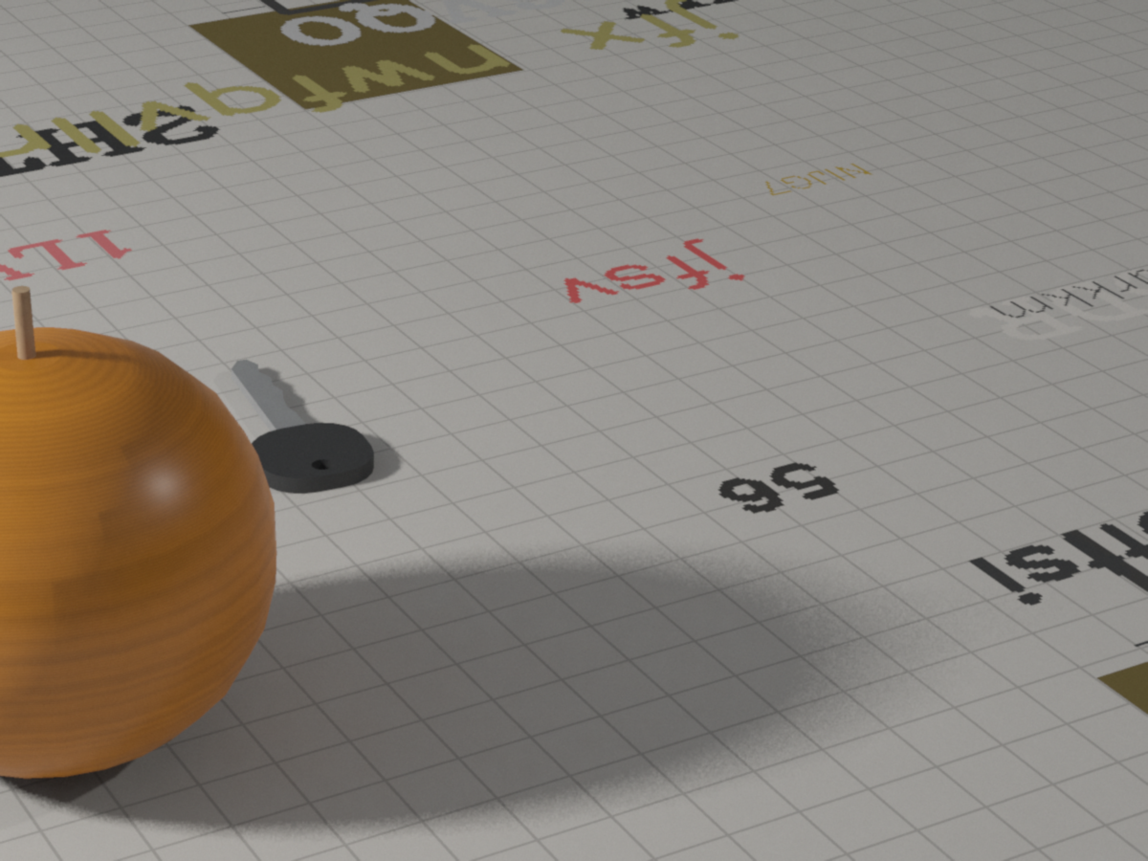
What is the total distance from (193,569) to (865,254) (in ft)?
0.780

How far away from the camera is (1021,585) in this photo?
46.6 centimetres

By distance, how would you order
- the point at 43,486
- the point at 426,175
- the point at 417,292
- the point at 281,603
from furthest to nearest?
the point at 426,175 > the point at 417,292 > the point at 281,603 > the point at 43,486

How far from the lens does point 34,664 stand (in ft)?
1.254

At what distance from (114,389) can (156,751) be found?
60mm

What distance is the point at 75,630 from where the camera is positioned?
1.252 feet

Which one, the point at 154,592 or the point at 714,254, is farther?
the point at 714,254

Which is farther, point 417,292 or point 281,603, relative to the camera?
point 417,292

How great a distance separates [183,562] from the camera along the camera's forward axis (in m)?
0.388

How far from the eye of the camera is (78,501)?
15.02 inches

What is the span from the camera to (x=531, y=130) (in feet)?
2.158

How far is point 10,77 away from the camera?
690mm

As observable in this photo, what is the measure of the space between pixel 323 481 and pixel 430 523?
2.2cm

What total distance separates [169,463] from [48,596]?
0.083 ft

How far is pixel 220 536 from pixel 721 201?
0.812 feet

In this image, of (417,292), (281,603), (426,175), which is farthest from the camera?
(426,175)

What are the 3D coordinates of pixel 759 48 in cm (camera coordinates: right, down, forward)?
(4.6, -9.5, 71.1)

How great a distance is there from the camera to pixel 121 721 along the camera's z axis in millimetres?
392

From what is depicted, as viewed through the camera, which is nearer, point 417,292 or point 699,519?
point 699,519

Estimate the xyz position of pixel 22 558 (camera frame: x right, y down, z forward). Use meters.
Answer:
(-0.073, 0.017, 0.379)

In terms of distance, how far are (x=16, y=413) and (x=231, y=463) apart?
3.2cm

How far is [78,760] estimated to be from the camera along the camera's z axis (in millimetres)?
397

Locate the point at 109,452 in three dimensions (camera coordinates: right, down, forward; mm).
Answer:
(-63, 3, 386)
